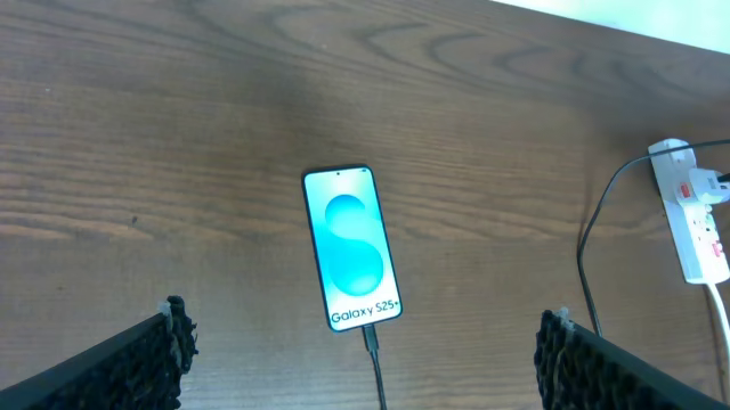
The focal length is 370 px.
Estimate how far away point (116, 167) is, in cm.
33.0
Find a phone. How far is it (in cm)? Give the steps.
Position in the image: (361, 294)
Endpoints: (333, 167), (367, 323)
Span in pixels = √((367 − 333)² + (323 − 167)²) = 160 px
Physical span ≈ 15.8 cm
Distance = focal length × physical span ÷ span in pixels = 370 × 15.8 ÷ 160 = 36.5 cm
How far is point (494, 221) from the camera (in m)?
0.435
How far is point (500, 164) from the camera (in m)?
0.459
